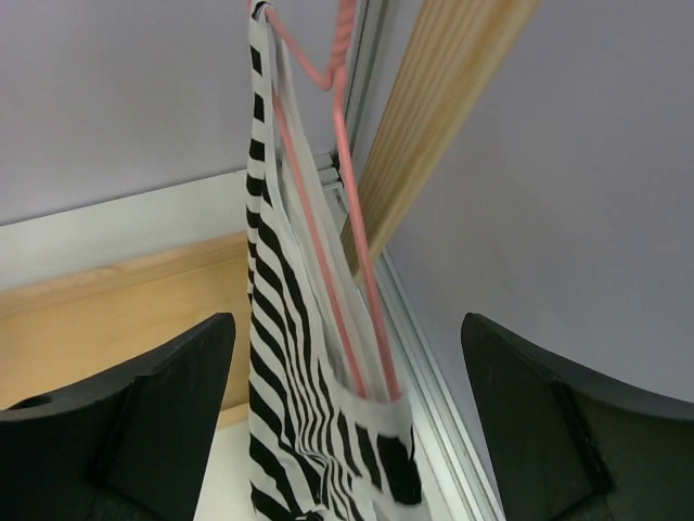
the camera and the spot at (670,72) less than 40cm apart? Yep.
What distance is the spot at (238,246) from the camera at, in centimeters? About 59.4cm.
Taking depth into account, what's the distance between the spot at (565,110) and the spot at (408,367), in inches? About 16.0in.
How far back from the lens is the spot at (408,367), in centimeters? About 61.2cm.
